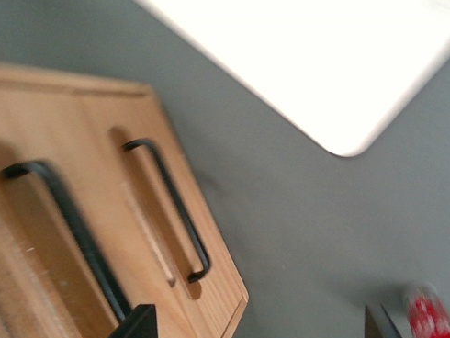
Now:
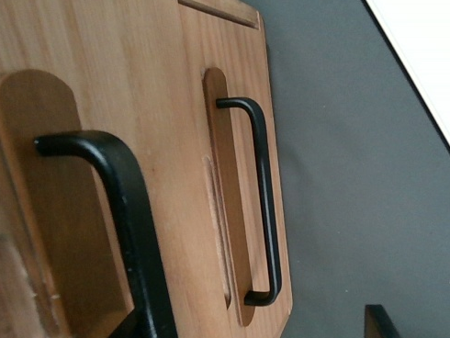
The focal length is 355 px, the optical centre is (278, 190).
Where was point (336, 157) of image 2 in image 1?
[237, 167]
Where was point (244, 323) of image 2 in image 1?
[194, 297]
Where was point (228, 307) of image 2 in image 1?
[173, 285]
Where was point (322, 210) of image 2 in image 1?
[243, 210]
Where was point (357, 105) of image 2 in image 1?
[237, 125]
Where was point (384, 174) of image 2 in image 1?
[274, 167]
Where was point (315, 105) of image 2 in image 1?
[209, 135]
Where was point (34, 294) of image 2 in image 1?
[19, 251]
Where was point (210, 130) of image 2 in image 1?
[123, 165]
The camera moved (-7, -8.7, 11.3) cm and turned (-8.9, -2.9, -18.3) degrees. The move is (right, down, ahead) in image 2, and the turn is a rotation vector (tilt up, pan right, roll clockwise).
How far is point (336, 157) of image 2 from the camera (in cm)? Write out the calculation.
Same point in image 1: (237, 167)
Lens distortion: small
Corrected for the turn = (237, 167) rotated by (8.9, 2.9, 18.3) degrees = (272, 103)
Disparity in x = 272 - 336 = -64 px
Pixels from centre = 272 - 278 = -6 px
Depth = (focal length * move right - pixels from centre * move ahead) / disparity = (355 * (-7) - (-6) * 11.3) / (-64) = (-2485 - (-67.8)) / (-64) = -2417.2 / (-64) = 37.8 cm
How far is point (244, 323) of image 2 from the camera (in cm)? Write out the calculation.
Same point in image 1: (194, 297)
Lens distortion: small
Corrected for the turn = (194, 297) rotated by (8.9, 2.9, 18.3) degrees = (195, 212)
Disparity in y = 212 - 323 = -111 px
Pixels from centre = 212 - 190 = 22 px
Depth = (focal length * move down - pixels from centre * move ahead) / disparity = (355 * (-8.7) - 22 * 11.3) / (-111) = (-3088.5 - 248.6) / (-111) = -3337.1 / (-111) = 30.1 cm
